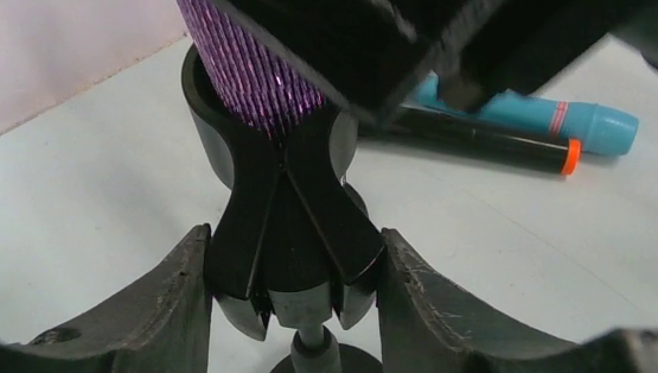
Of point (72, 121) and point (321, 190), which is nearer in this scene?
point (321, 190)

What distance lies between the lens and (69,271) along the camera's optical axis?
0.456 m

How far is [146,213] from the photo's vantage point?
19.36 inches

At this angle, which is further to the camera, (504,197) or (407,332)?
(504,197)

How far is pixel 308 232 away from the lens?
5.14 inches

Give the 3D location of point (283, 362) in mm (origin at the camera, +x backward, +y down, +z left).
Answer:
(-379, 131, 34)

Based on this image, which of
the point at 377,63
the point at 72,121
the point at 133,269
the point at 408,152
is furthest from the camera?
the point at 72,121

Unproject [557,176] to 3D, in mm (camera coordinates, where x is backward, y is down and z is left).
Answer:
(-483, -10, -213)

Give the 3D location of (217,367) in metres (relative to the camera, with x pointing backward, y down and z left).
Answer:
(-0.393, 0.140, 0.087)

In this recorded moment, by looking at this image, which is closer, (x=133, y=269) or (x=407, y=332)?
(x=407, y=332)

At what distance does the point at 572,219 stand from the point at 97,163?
0.472m

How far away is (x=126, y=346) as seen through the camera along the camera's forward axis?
6.8 centimetres

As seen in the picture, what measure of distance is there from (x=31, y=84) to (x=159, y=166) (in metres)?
0.217

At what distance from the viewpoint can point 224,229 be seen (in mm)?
128

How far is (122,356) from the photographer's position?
0.216ft

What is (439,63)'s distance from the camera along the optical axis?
0.093 m

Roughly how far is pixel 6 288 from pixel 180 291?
17.56 inches

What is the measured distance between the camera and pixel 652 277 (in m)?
0.414

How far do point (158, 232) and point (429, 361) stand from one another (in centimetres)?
42.8

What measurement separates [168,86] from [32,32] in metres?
0.161

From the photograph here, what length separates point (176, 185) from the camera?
1.677ft

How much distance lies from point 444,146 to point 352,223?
0.386 m

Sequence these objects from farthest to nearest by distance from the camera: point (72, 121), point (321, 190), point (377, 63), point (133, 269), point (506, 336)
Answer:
point (72, 121), point (133, 269), point (321, 190), point (377, 63), point (506, 336)
